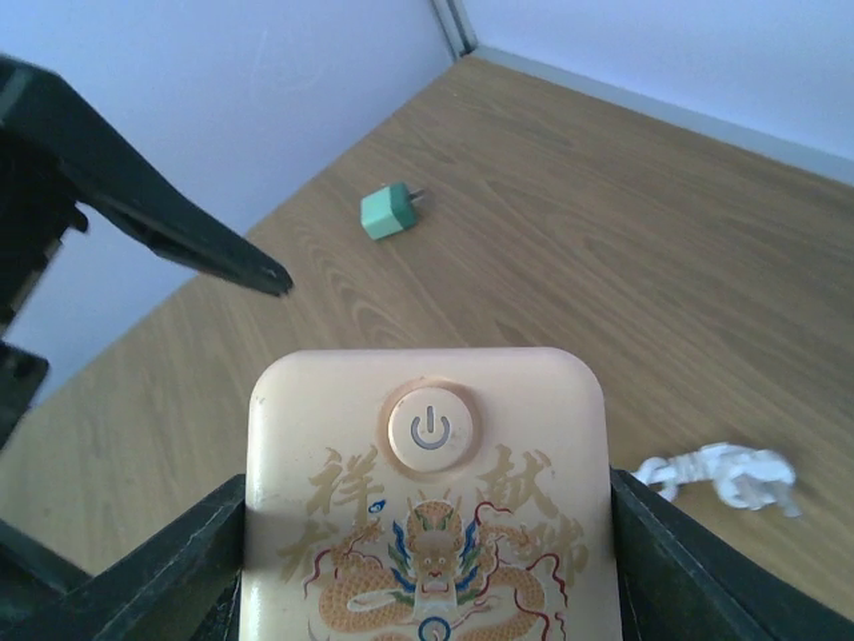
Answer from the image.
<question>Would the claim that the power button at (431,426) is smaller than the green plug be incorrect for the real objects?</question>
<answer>no</answer>
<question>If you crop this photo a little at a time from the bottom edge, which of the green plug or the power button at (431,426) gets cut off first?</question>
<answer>the power button</answer>
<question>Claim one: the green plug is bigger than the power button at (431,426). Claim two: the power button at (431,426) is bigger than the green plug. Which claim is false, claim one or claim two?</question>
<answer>claim two</answer>
